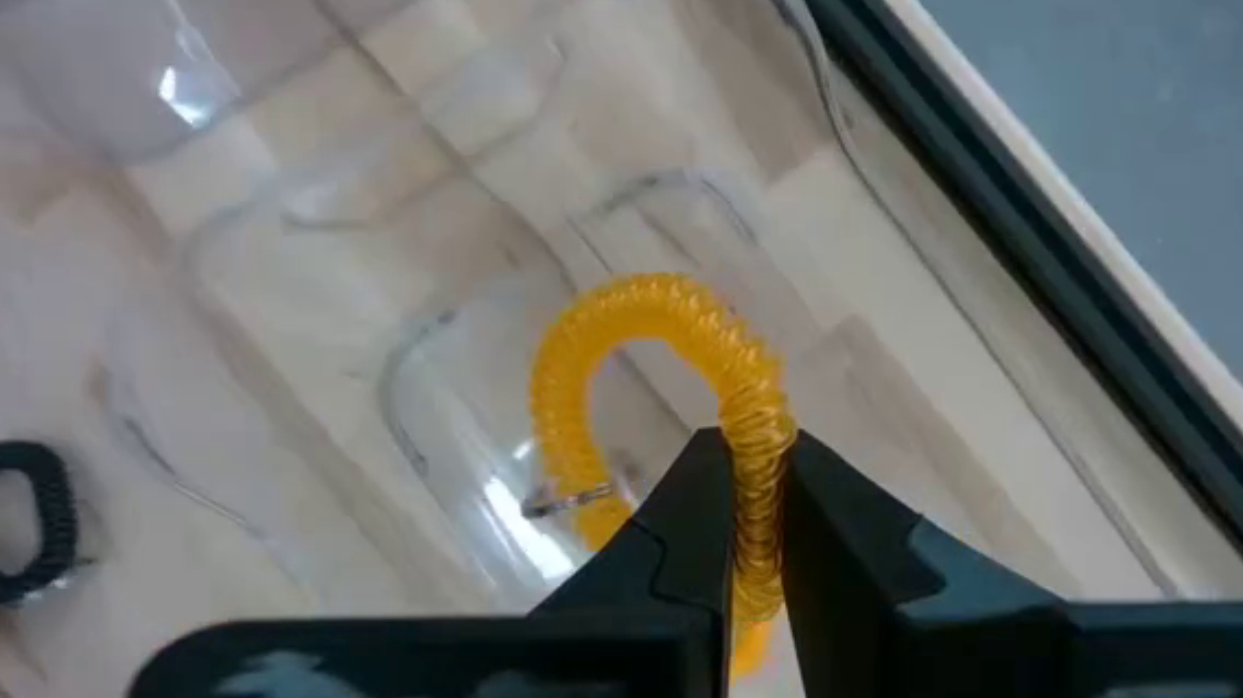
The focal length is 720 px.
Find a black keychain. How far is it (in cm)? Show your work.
Location: (55, 561)
Edges: (39, 445), (39, 594)
Size in the image = 594 - 445 = 149 px
True size: about 4.9 cm
Distance = focal length * true size / size in the image = 720 * 4.9 / 149 = 23.7 cm
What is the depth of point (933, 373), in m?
0.259
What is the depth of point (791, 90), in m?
0.267
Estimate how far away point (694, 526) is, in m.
0.074
